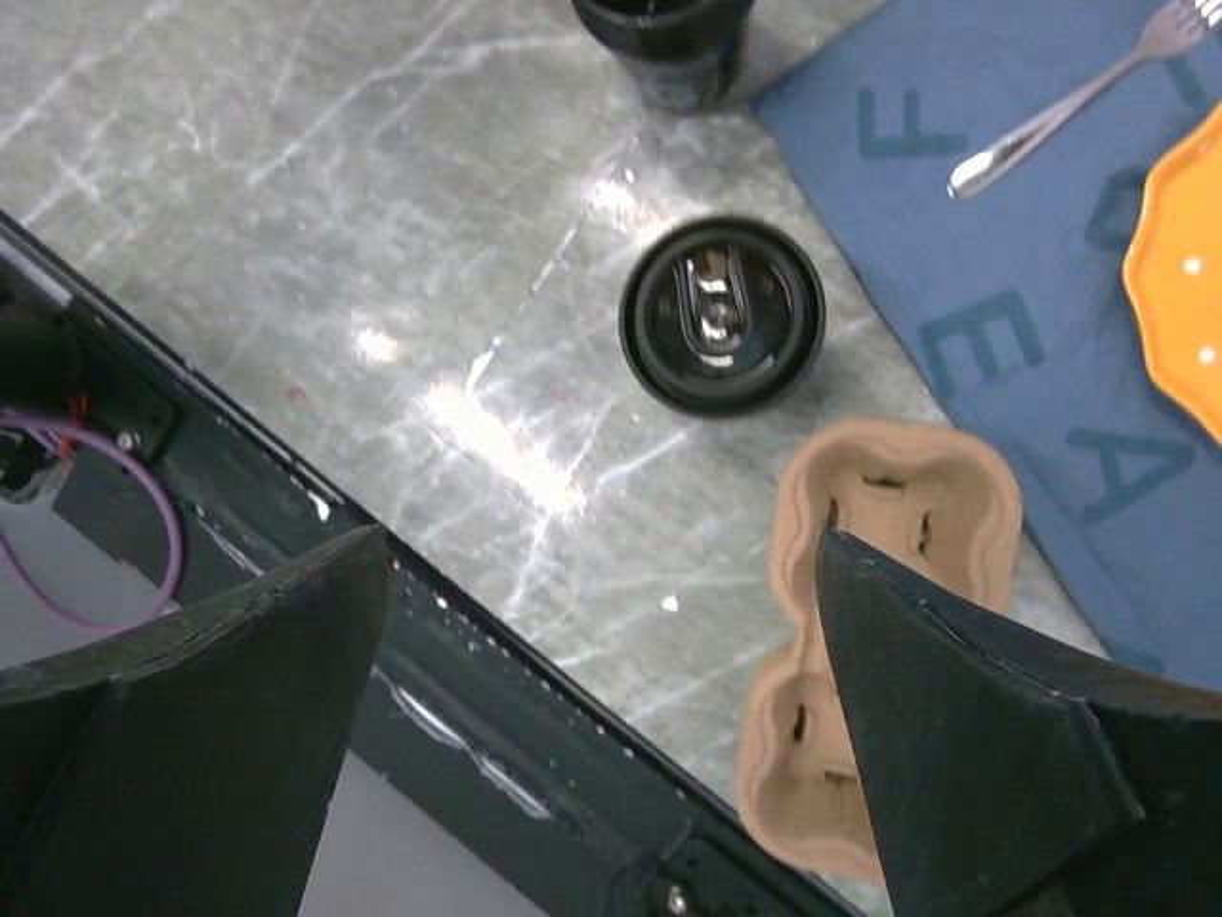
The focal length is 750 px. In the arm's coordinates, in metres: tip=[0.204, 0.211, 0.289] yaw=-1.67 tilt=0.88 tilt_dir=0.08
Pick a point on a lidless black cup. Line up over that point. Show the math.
Lidless black cup: pixel (680, 46)
Going straight down, the gripper lands at: (724, 481)
Gap right in the image: about -0.010 m
Gap up in the image: about 0.189 m
Image right, in the arm's axes = (cos(yaw), sin(yaw)) = (cos(-1.67), sin(-1.67)) = (-0.099, -0.995)
Image up, in the arm's axes = (-sin(yaw), cos(yaw)) = (0.995, -0.099)
Move = gap right * image right + gap up * image up = -0.010 * (-0.099, -0.995) + 0.189 * (0.995, -0.099) = (0.189, -0.009) m
New position = tip + move = (0.204, 0.211) + (0.189, -0.009) = (0.393, 0.202) m
Distance to move = sqrt(0.189^2 + (-0.009)^2) = 0.189 m
Lined up to begin with (within 0.02 m)? 0.189 >= 0.02, so no
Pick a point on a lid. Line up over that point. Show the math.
Lid: pixel (722, 316)
Going straight down, the gripper lands at: (724, 481)
Gap right in the image: about 0.008 m
Gap up in the image: about 0.074 m
Image right, in the arm's axes = (cos(yaw), sin(yaw)) = (cos(-1.67), sin(-1.67)) = (-0.099, -0.995)
Image up, in the arm's axes = (-sin(yaw), cos(yaw)) = (0.995, -0.099)
Move = gap right * image right + gap up * image up = 0.008 * (-0.099, -0.995) + 0.074 * (0.995, -0.099) = (0.073, -0.015) m
New position = tip + move = (0.204, 0.211) + (0.073, -0.015) = (0.277, 0.196) m
Distance to move = sqrt(0.073^2 + (-0.015)^2) = 0.075 m
Lined up to begin with (within 0.02 m)? 0.075 >= 0.02, so no
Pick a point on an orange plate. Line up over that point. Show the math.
Orange plate: pixel (1173, 262)
Going straight down, the gripper lands at: (724, 481)
Gap right in the image: about 0.219 m
Gap up in the image: about 0.110 m
Image right, in the arm's axes = (cos(yaw), sin(yaw)) = (cos(-1.67), sin(-1.67)) = (-0.099, -0.995)
Image up, in the arm's axes = (-sin(yaw), cos(yaw)) = (0.995, -0.099)
Move = gap right * image right + gap up * image up = 0.219 * (-0.099, -0.995) + 0.110 * (0.995, -0.099) = (0.088, -0.229) m
New position = tip + move = (0.204, 0.211) + (0.088, -0.229) = (0.292, -0.018) m
Distance to move = sqrt(0.088^2 + (-0.229)^2) = 0.245 m
Lined up to begin with (within 0.02 m)? 0.245 >= 0.02, so no
